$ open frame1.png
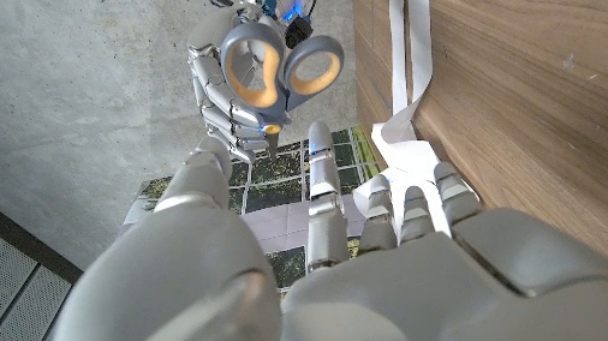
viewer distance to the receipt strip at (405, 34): 50.0 cm.
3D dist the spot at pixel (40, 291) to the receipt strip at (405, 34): 175.8 cm.
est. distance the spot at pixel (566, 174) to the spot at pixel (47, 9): 119.8 cm.
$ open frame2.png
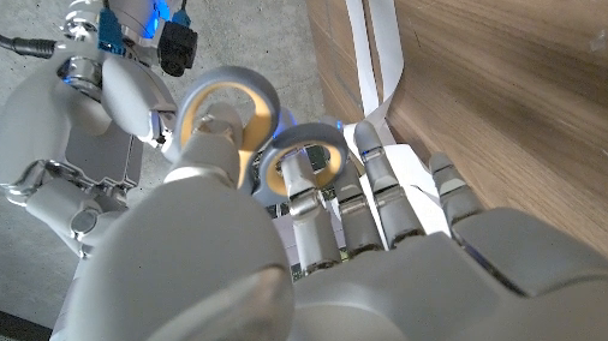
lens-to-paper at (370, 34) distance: 43.6 cm.
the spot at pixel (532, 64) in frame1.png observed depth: 23.6 cm.
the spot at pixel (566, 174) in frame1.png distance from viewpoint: 21.7 cm.
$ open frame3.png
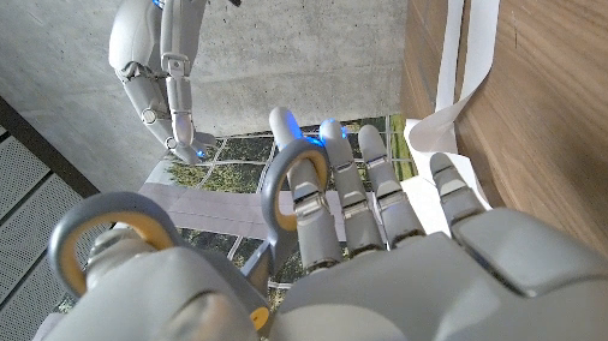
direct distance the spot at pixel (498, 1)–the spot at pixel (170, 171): 94.7 cm.
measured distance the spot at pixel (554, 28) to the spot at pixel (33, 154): 172.7 cm.
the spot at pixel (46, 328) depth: 55.6 cm.
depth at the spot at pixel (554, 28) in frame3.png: 20.2 cm.
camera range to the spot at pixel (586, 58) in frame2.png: 15.1 cm.
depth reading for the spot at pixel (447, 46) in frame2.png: 26.9 cm.
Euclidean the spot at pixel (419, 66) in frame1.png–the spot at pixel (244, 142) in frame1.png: 35.1 cm.
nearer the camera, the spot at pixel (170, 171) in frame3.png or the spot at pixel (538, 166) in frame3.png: The spot at pixel (538, 166) in frame3.png.
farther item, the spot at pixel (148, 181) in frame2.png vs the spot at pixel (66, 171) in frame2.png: The spot at pixel (148, 181) in frame2.png.
